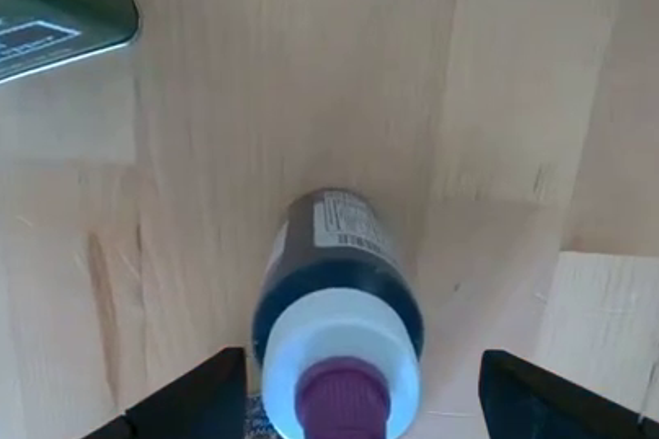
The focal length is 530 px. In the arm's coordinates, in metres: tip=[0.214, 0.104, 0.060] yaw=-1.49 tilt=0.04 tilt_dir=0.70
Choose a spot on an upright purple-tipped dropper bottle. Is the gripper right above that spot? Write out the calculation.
Upright purple-tipped dropper bottle: pixel (335, 325)
Spot straight below the gripper: (371, 373)
Gap right in the picture: about -0.008 m
Gap up in the picture: about 0.019 m
Picture right, in the arm's axes = (cos(yaw), sin(yaw)) = (cos(-1.49), sin(-1.49)) = (0.081, -0.997)
Picture up, in the arm's axes = (-sin(yaw), cos(yaw)) = (0.997, 0.081)
Move = gap right * picture right + gap up * picture up = -0.008 * (0.081, -0.997) + 0.019 * (0.997, 0.081) = (0.018, 0.010) m
Goal = tip + move = (0.214, 0.104) + (0.018, 0.010) = (0.232, 0.114) m
Distance to move = sqrt(0.018^2 + 0.010^2) = 0.021 m
Lined up (within 0.02 m)? 0.021 >= 0.02, so no
